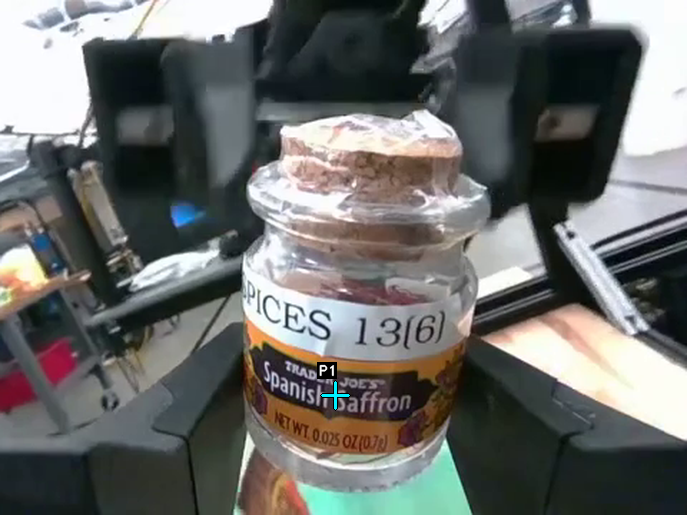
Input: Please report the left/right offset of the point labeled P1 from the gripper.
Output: 0.5 cm left
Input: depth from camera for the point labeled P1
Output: 7.3 cm
